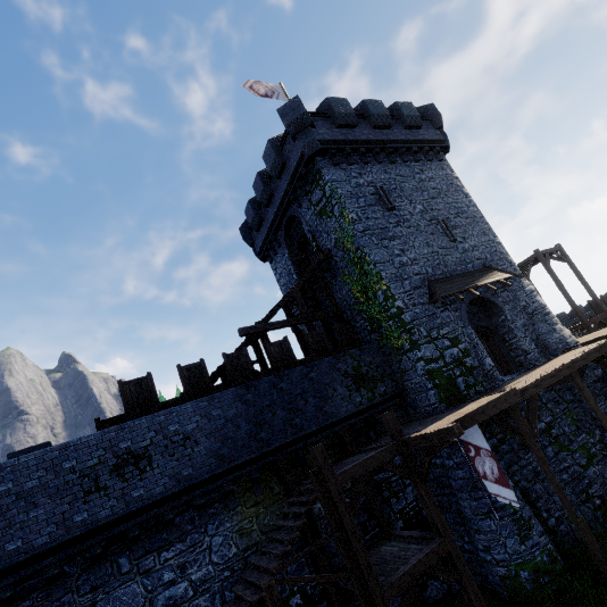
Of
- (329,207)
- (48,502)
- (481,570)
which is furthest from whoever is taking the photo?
(329,207)

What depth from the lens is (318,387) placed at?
15201 millimetres

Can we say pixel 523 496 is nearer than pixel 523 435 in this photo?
No

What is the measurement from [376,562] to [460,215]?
17.9 metres

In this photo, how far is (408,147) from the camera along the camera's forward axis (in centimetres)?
2185

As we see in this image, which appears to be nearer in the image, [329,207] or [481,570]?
[481,570]

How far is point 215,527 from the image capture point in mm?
11698

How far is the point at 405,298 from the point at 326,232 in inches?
226

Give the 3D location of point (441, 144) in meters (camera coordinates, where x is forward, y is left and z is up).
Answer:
(23.18, -8.71, 9.99)

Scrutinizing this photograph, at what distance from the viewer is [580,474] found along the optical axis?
14.5 meters

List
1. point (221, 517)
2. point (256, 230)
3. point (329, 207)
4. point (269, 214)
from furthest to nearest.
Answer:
point (256, 230), point (269, 214), point (329, 207), point (221, 517)

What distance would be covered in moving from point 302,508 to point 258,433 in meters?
3.61

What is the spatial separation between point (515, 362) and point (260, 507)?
14464 mm

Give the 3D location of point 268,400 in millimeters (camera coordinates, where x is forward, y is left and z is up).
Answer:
(13986, 1336, -3755)

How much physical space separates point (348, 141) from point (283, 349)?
11793 millimetres

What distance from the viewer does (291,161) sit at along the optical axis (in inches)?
800

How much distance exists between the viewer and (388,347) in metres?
17.3

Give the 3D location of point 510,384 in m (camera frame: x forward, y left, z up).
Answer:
(15.00, -8.59, -3.36)

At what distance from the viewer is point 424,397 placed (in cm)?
1589

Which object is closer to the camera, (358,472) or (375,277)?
(358,472)

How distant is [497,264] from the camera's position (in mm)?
20386

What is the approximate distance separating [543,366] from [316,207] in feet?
44.2

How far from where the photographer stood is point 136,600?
10.1 meters
